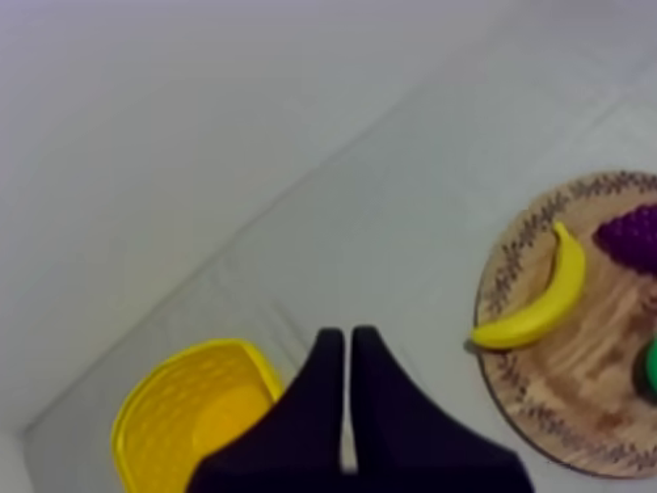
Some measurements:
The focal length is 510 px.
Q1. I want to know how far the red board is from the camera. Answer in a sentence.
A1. I can't answer that: there isn't a red board in the photo.

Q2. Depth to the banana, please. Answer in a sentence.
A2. The banana appears at a camera distance of 448mm.

